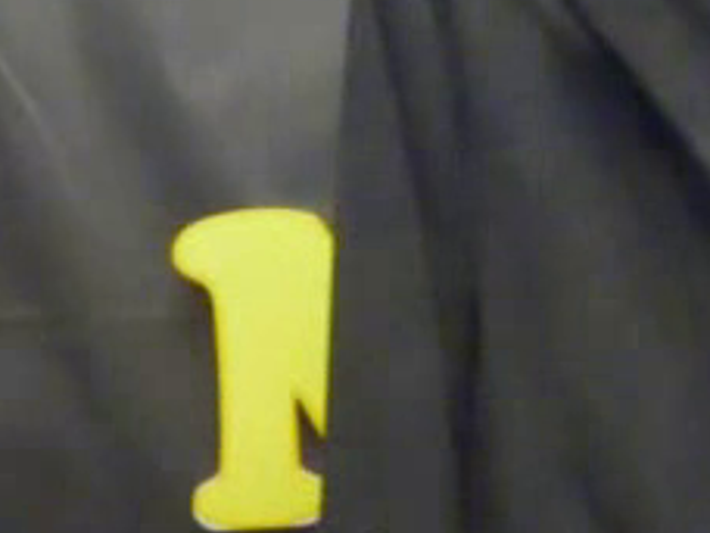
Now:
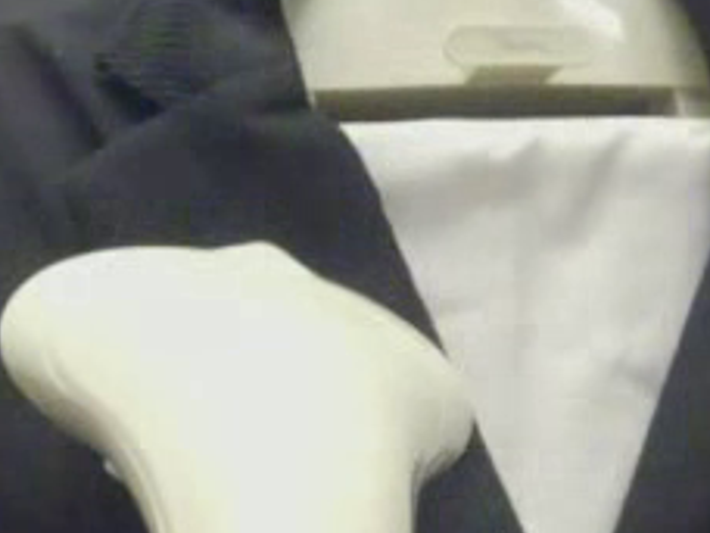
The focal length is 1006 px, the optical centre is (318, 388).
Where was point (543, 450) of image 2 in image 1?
out of view
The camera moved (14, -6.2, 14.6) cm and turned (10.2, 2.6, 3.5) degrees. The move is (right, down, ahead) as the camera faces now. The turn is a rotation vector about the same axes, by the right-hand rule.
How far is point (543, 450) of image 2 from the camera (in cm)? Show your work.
Same point in image 1: out of view, so can't triangulate
Depth by eye ~ 26.6 cm
